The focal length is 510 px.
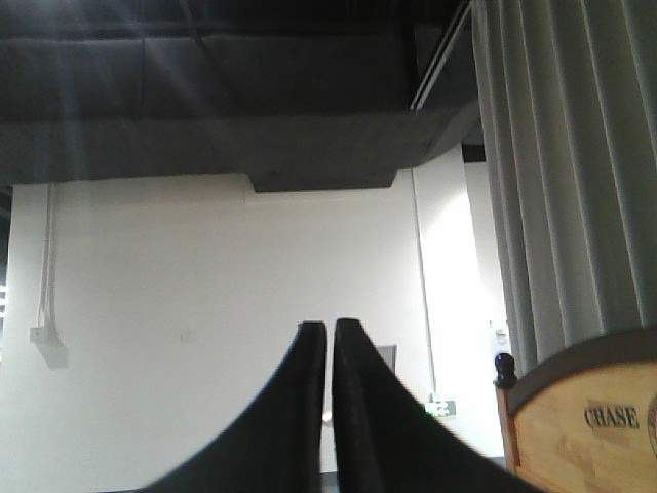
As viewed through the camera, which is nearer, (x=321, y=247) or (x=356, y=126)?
(x=356, y=126)

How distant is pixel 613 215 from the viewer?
1.16m

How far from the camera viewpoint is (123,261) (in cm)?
306.7

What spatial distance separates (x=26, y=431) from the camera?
2.88 metres

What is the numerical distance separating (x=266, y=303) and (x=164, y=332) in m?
0.60

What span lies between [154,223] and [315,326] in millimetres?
3180

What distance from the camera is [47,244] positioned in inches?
123.33

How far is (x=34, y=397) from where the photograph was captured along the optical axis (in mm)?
2933

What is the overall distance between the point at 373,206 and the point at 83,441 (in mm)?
2146

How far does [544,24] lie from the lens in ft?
4.51

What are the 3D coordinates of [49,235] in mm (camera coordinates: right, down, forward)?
(-1711, 12, 3142)

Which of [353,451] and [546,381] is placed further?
[546,381]

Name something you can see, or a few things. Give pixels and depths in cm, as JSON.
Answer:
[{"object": "wooden headboard", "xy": [585, 421], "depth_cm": 109.2}]

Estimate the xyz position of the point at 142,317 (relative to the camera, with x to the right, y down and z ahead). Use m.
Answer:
(-1.088, 0.492, 2.979)

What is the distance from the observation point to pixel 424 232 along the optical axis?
323.2 cm

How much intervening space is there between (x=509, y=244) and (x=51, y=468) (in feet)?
8.96

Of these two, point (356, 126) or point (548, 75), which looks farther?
point (356, 126)

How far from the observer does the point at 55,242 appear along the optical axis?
3.13 meters
